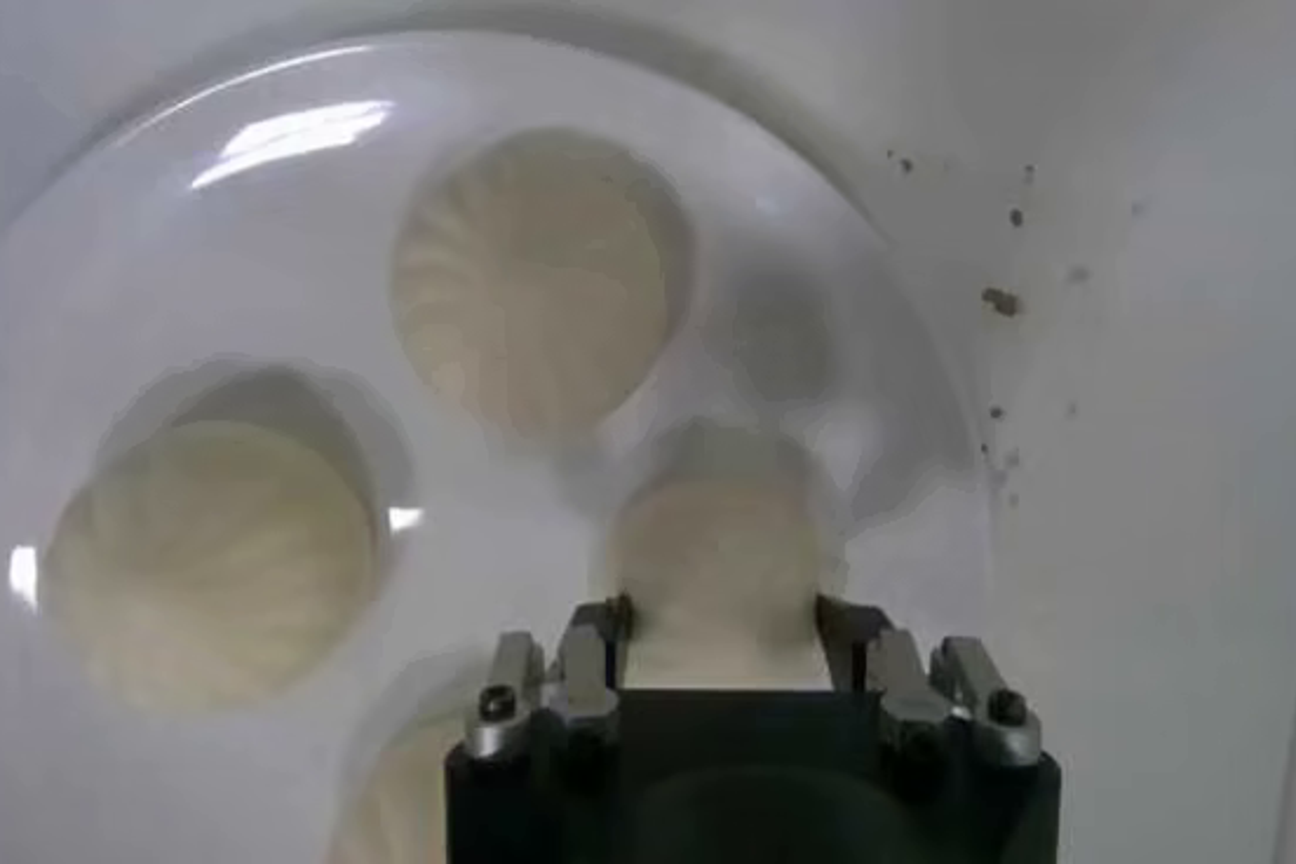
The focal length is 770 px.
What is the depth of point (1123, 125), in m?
0.27
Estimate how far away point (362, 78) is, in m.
0.21
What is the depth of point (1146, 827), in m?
0.29
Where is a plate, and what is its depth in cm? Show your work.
Location: (189, 273)
Endpoints: (259, 66), (470, 674)
Span in pixels = √((470 - 259)² + (674 - 66)²) = 644 px
True span ≈ 18.7 cm
Depth = focal length · true span / span in pixels = 770 · 18.7 / 644 = 22.4 cm
